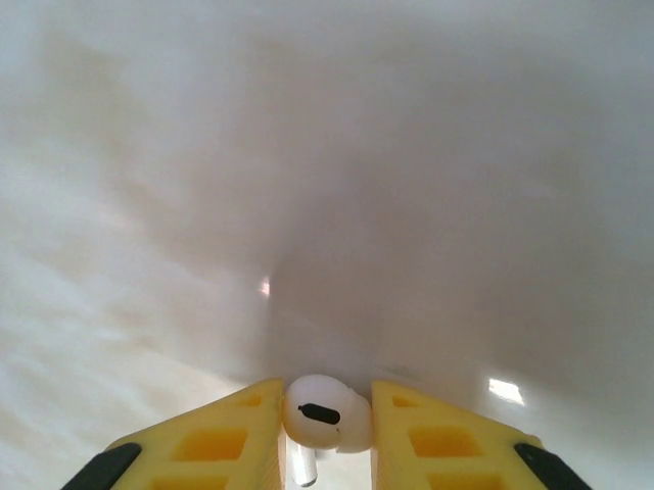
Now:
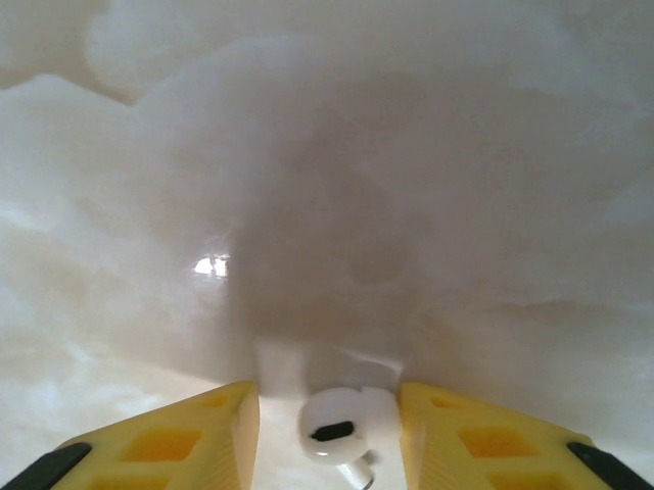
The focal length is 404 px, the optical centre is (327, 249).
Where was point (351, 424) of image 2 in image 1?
moved
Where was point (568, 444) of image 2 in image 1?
on the gripper
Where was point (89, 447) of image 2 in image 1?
on the gripper
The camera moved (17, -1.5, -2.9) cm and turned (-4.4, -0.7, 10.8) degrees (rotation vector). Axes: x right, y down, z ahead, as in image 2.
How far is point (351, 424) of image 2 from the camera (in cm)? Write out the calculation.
Match in image 1: it moved, so can't triangulate
Depth by eye ≈ 8.7 cm
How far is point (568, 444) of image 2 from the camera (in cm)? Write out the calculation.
Match in image 1: it moves with the camera, so can't triangulate
Depth by eye ≈ 6.3 cm
